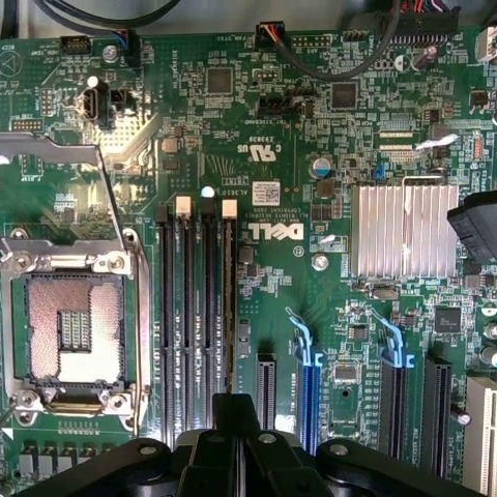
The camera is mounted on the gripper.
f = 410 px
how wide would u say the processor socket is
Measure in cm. approx. 4.8 centimeters
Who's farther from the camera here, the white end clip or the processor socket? the processor socket
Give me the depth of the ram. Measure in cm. approx. 19.7 centimeters
